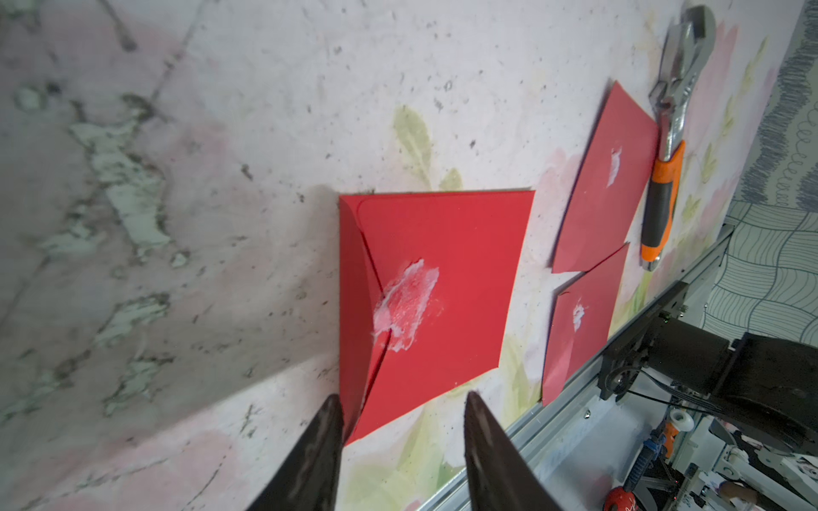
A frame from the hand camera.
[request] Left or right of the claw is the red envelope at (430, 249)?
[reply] I'm going with right.
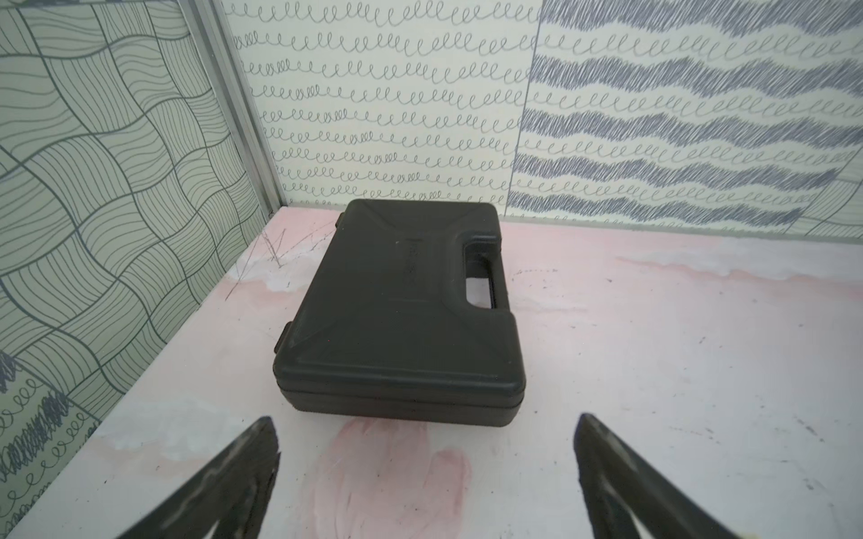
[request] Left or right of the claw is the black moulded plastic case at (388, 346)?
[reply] I'm going with left.
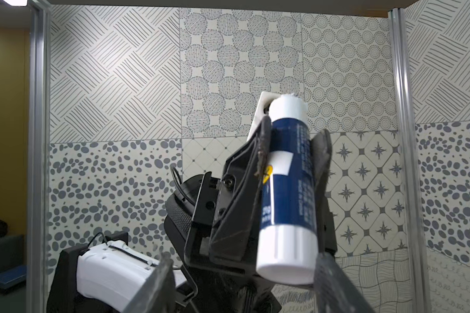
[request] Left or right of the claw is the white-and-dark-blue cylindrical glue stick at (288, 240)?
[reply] I'm going with right.
